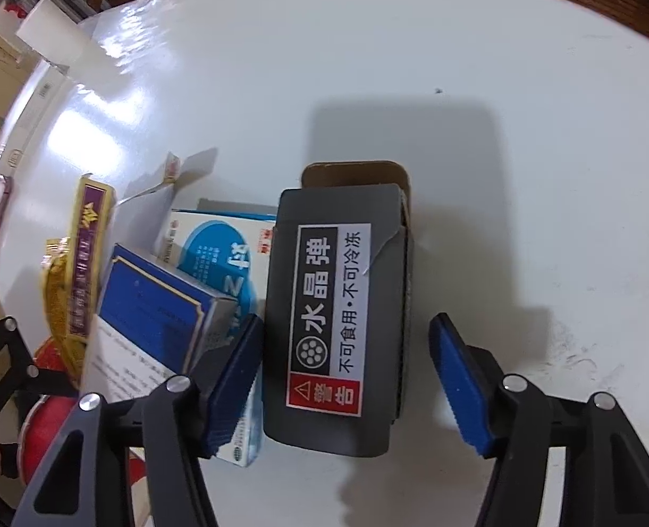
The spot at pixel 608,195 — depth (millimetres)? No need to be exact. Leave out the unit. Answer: 106
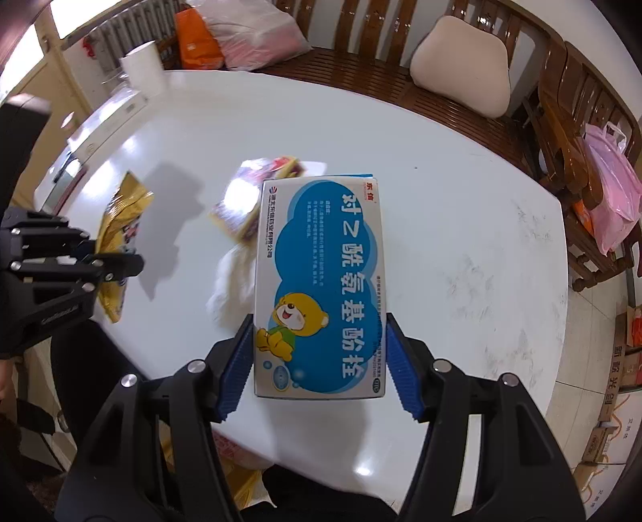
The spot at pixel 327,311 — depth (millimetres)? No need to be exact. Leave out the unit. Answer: 106
